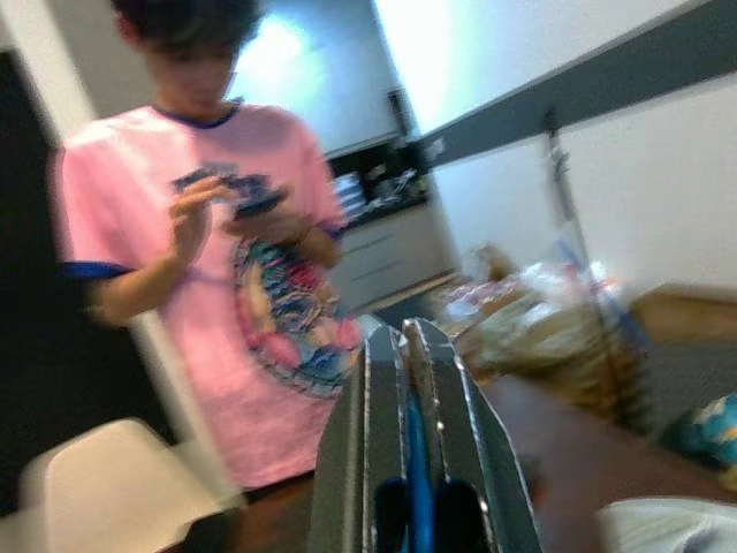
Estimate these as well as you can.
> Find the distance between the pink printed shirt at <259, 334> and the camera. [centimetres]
76.0
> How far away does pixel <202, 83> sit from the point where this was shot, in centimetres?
70.9
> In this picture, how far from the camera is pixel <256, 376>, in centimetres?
75.6
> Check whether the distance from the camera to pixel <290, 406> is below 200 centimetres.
Yep
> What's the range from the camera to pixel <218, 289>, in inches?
29.4
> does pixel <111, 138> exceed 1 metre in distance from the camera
Nope
